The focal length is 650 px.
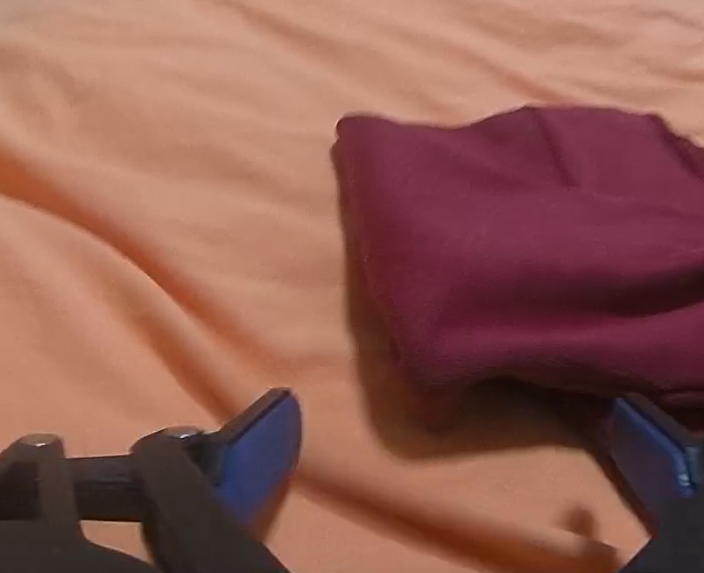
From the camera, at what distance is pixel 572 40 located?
447mm

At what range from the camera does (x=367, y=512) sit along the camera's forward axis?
163 mm

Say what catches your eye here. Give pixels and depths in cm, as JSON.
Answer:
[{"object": "maroon shirt", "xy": [668, 257], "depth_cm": 23.1}]

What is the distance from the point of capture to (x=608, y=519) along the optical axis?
161mm

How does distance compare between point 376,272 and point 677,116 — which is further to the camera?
point 677,116

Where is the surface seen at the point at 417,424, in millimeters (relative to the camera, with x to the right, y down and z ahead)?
(18, 40, 185)

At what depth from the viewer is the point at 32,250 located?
0.20m

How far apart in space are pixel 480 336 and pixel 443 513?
0.06 m

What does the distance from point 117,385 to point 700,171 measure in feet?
1.06

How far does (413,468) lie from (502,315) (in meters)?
0.06

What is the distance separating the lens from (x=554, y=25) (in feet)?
1.48

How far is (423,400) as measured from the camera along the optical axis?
188mm

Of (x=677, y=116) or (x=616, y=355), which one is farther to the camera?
(x=677, y=116)

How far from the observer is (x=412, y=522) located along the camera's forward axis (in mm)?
161

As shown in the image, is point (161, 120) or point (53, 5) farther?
point (53, 5)

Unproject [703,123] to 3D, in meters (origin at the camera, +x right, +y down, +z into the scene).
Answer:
(0.238, -0.111, 0.391)

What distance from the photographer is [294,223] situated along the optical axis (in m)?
0.25

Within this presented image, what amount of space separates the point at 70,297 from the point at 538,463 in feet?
0.49
